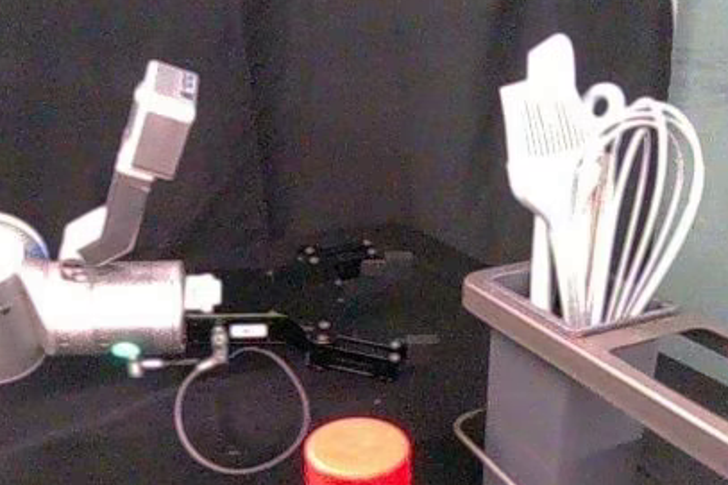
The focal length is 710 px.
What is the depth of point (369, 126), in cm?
85.3
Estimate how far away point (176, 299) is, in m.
0.410
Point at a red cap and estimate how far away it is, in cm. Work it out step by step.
Location: (356, 457)
Edges: (307, 482), (410, 478)
Apparent span = √((410 - 307)² + (482 - 478)²) = 103 px
Physical span ≈ 2.8 cm
Depth = focal length · physical span / apparent span = 710 · 2.8 / 103 = 19.3 cm
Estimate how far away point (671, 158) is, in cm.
85.1
